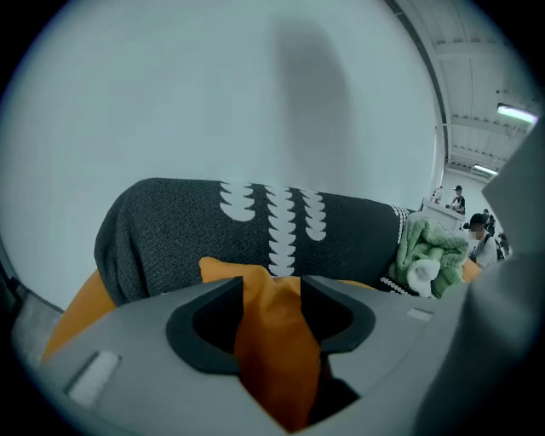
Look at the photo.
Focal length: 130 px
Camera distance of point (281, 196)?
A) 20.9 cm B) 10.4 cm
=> A
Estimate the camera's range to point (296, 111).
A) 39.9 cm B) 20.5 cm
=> B
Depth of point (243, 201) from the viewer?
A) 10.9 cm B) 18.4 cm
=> B
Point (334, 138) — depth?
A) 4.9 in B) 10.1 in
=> B
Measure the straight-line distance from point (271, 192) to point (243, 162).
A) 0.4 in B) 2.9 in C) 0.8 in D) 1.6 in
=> B
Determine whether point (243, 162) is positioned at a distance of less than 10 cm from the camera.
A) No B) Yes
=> A
